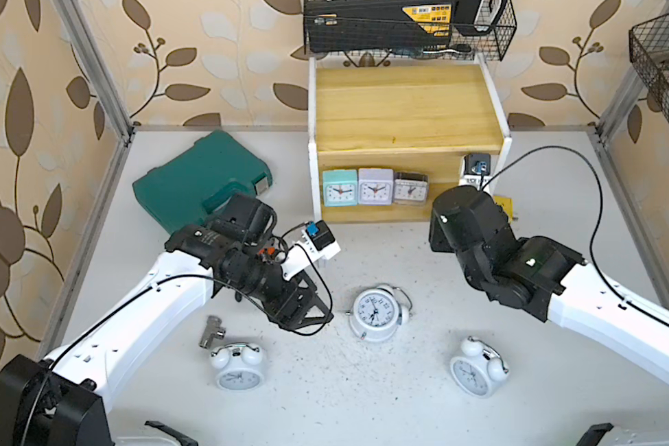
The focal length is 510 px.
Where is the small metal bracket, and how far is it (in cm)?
(213, 337), 89.5 cm
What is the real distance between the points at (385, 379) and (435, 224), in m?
0.321
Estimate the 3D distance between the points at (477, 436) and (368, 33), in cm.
68.1
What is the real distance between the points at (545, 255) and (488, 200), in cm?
8.4
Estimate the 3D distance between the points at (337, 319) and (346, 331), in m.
0.028
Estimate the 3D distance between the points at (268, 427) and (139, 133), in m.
0.771
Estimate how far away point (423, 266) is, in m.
0.999
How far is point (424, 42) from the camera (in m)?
0.874
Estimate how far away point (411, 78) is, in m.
0.838
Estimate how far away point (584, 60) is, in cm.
110.7
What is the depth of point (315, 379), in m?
0.860
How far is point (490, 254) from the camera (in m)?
0.577
